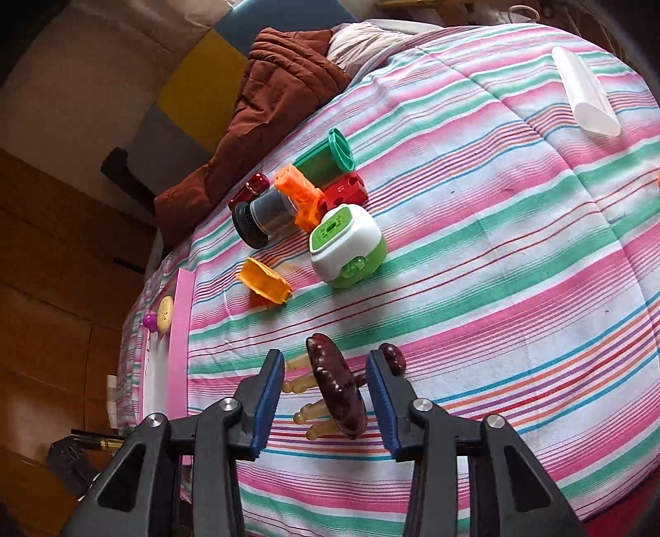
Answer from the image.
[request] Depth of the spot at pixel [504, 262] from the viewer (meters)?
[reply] 0.126 m
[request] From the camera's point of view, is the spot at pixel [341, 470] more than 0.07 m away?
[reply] yes
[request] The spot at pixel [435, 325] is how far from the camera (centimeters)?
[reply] 14.3 cm
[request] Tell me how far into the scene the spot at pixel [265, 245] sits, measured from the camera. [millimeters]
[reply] 286 mm
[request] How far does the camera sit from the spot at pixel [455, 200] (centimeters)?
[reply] 16.2 cm
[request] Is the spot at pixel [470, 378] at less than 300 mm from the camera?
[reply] yes
